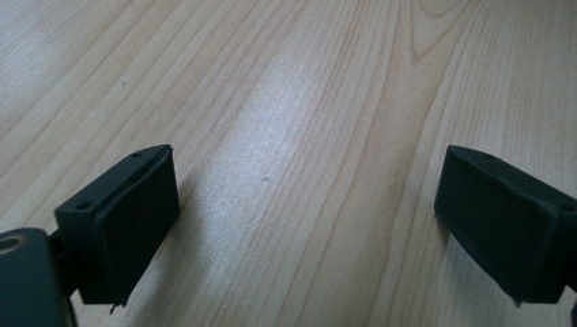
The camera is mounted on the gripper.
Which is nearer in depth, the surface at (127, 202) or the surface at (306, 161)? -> The closer one is the surface at (127, 202).
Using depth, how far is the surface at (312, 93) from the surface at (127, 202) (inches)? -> It comes to 3.1 inches.
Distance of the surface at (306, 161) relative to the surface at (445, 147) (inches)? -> Around 2.1 inches.
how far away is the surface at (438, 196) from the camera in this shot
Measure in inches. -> Roughly 3.8 inches from the viewpoint.
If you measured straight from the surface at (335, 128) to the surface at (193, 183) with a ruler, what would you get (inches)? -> Estimated: 2.2 inches.
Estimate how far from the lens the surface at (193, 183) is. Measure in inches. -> Maybe 4.0 inches.
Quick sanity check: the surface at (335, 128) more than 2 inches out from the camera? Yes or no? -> Yes.
